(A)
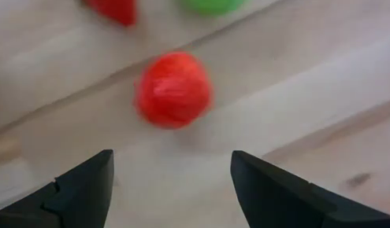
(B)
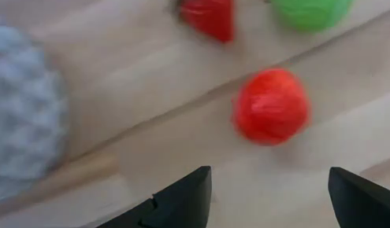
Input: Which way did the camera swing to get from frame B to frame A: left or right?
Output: Right
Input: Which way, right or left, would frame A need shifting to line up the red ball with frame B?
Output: Right
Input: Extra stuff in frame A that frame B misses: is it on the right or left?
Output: Right
